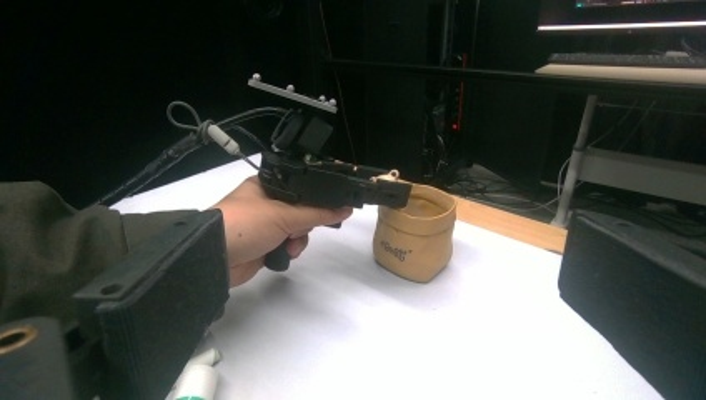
**Question:** How wide is the tan paper-bag-shaped cup at (413,239) where the fingers would close on it? A rough figure will do.
**Answer:** Approximately 3 in

**Question:** How far away does the tan paper-bag-shaped cup at (413,239) sit from the point where this was shot? A rough figure will do.
**Answer:** Approximately 14 in

